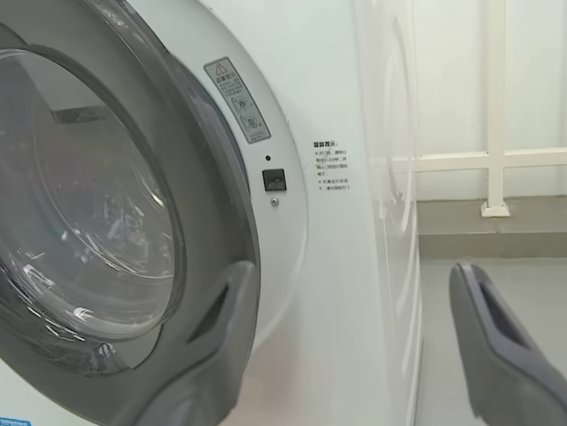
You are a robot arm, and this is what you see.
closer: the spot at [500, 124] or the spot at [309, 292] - The spot at [309, 292]
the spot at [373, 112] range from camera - 433 millimetres
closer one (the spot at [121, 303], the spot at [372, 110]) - The spot at [372, 110]
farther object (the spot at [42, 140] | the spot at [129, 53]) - The spot at [42, 140]
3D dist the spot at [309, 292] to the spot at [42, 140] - 358 millimetres
